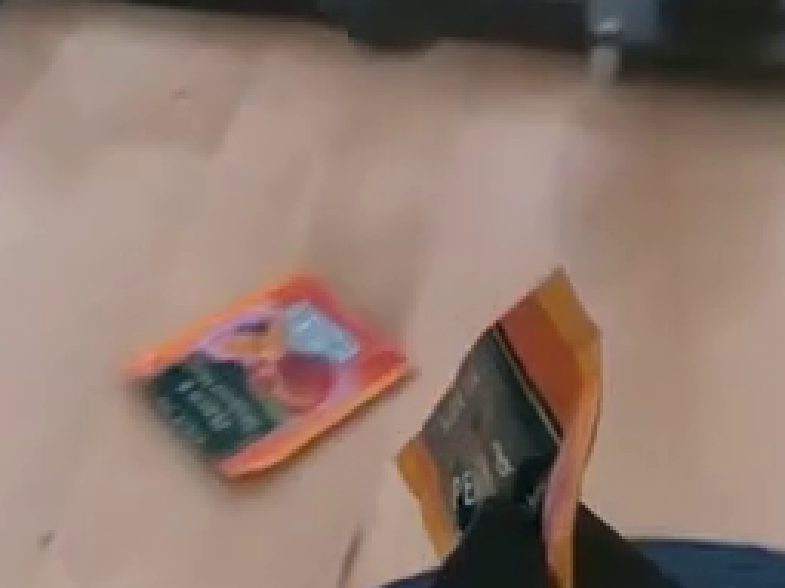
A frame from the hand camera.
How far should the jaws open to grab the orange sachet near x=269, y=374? It's about 74mm across.
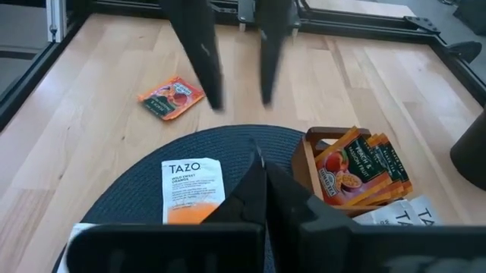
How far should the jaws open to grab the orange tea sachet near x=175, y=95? It's about 72mm across.
